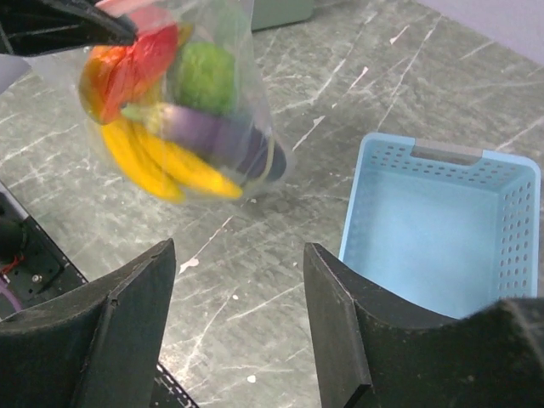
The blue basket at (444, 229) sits 52 centimetres from the camera.
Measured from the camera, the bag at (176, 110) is 31 centimetres away.
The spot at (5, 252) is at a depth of 52 centimetres.
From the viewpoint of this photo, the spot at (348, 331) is 8 centimetres away.
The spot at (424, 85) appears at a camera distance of 59 centimetres.
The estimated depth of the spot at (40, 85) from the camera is 66 centimetres.
